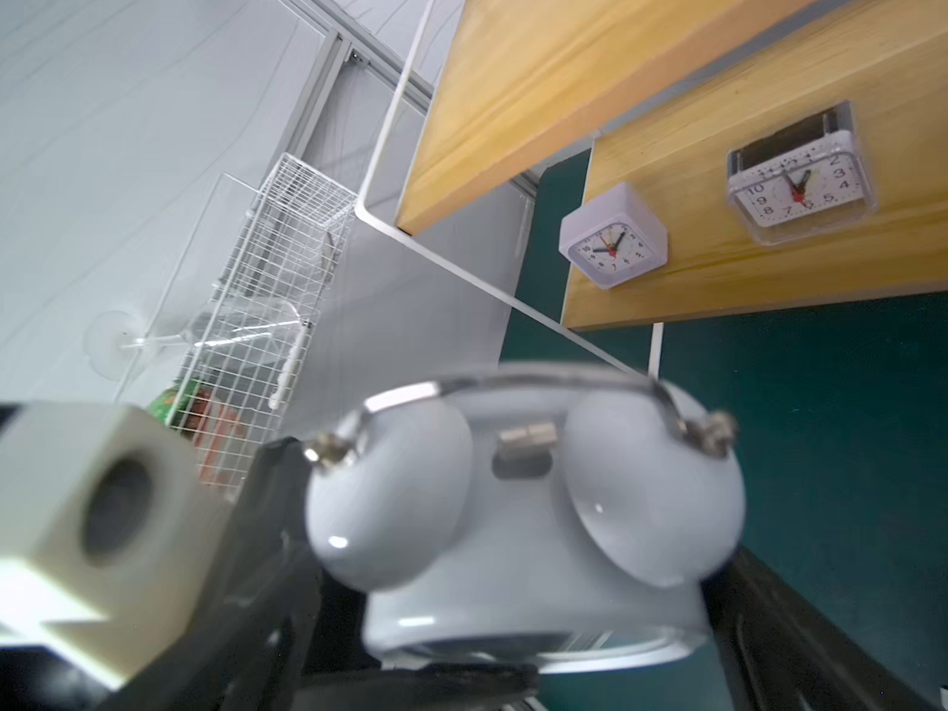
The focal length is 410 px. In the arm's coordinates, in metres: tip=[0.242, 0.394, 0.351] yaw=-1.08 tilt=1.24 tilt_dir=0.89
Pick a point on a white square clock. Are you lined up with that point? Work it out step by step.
White square clock: pixel (614, 238)
Going straight down, the gripper lands at: (872, 616)
Offset right in the image ≈ -0.021 m
Offset up in the image ≈ 0.204 m
Image right, in the arm's axes = (cos(yaw), sin(yaw)) = (cos(-1.08), sin(-1.08)) = (0.471, -0.882)
Image up, in the arm's axes = (-sin(yaw), cos(yaw)) = (0.882, 0.471)
Move = offset right × image right + offset up × image up = -0.021 × (0.471, -0.882) + 0.204 × (0.882, 0.471) = (0.170, 0.115) m
Goal = tip + move = (0.242, 0.394) + (0.170, 0.115) = (0.412, 0.509) m
Distance to move = √(0.170² + 0.115²) = 0.205 m
Lined up (within 0.02 m)? 0.205 ≥ 0.02, so no
